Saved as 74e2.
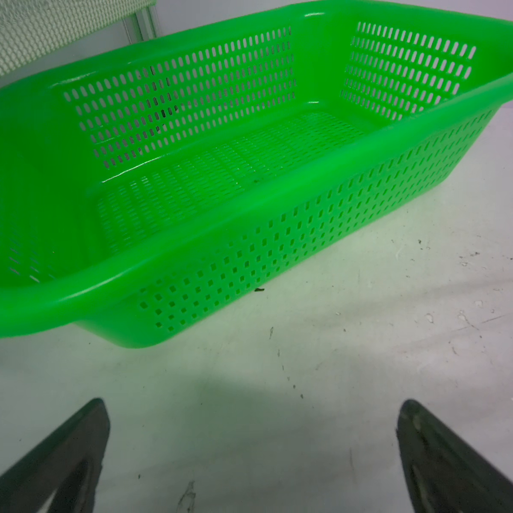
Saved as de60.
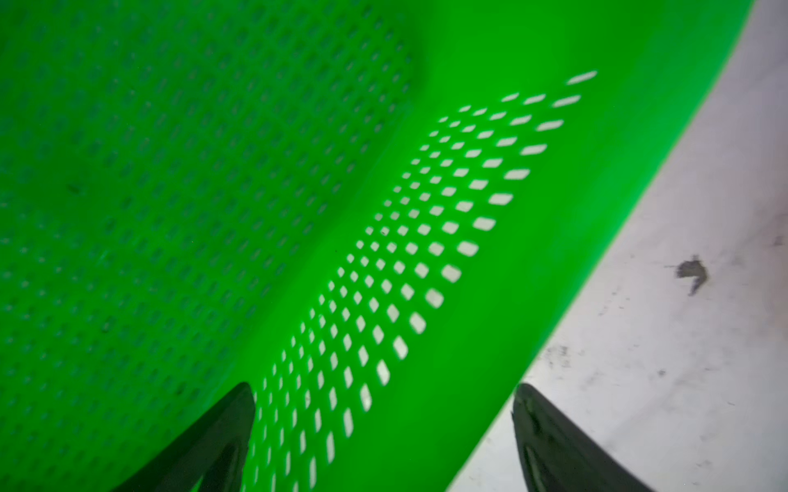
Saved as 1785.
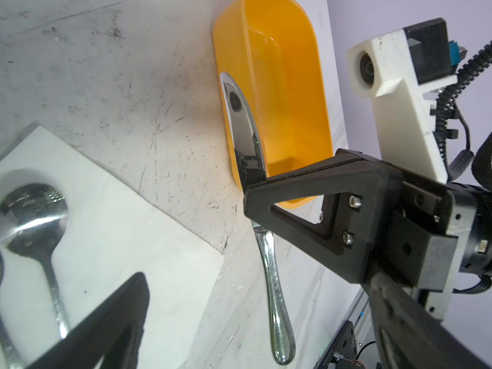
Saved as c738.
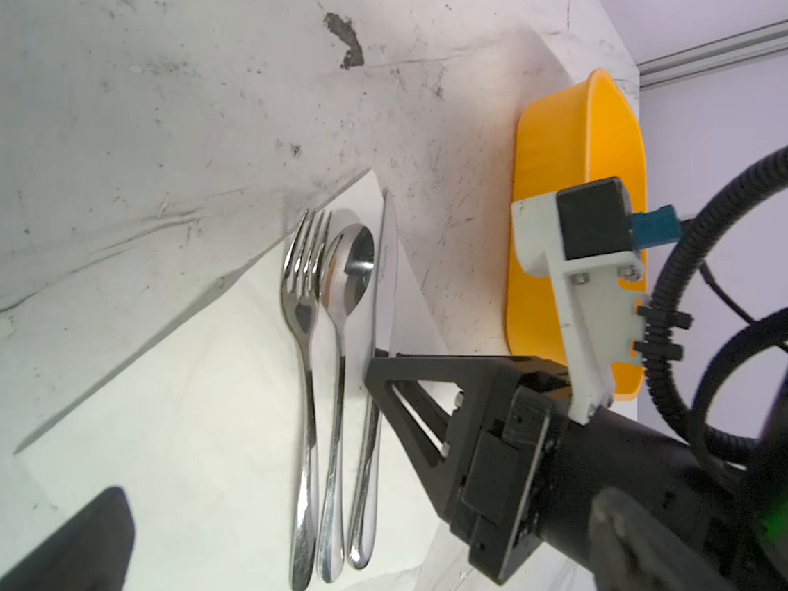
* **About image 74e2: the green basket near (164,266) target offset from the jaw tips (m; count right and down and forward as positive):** -0.031, -0.038, 0.027
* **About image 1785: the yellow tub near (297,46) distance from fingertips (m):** 0.348
